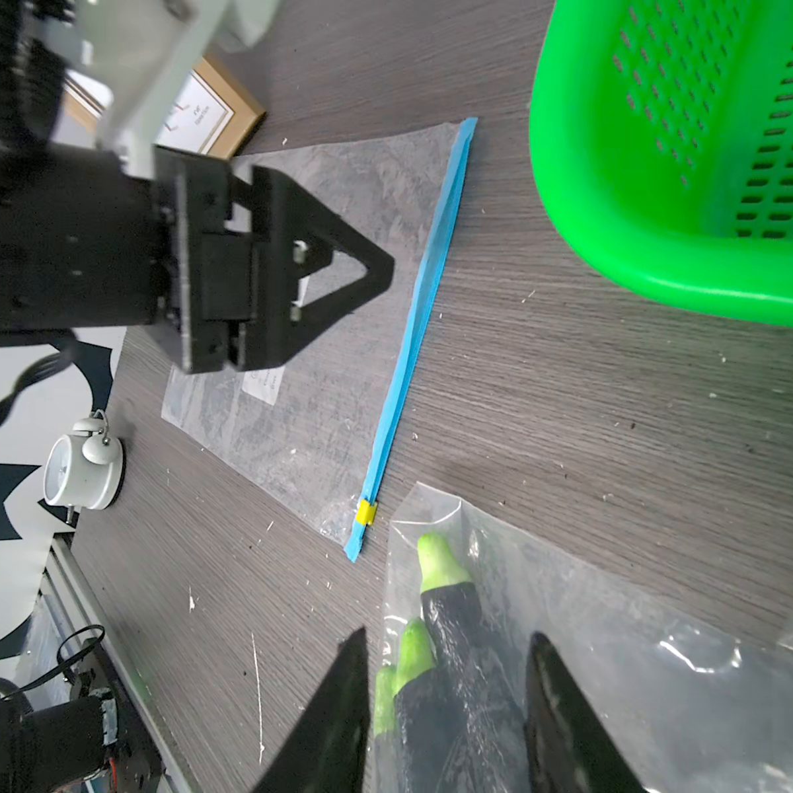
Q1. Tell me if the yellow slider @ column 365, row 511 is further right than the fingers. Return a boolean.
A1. False

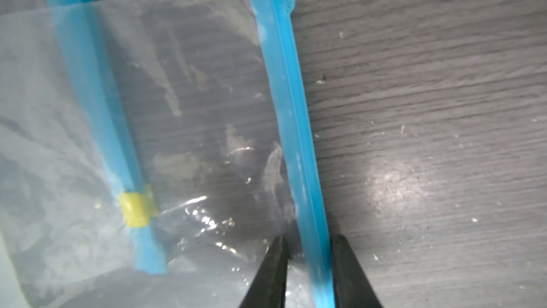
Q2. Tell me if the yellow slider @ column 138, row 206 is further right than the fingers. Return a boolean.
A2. False

